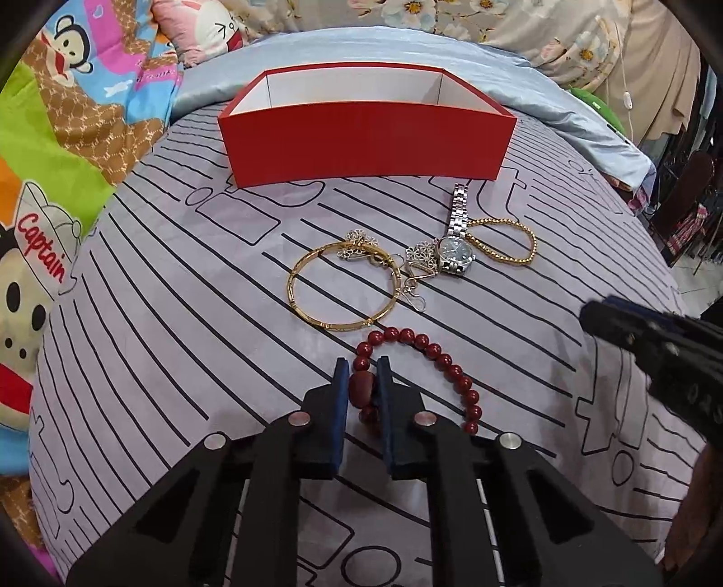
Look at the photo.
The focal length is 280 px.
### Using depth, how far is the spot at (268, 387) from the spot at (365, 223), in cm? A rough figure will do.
12

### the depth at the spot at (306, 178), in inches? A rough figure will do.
8

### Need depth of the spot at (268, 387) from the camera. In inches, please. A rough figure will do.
5

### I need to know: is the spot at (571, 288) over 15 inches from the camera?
no

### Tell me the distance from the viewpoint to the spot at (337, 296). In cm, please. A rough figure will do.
15

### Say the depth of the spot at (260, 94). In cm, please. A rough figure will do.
24

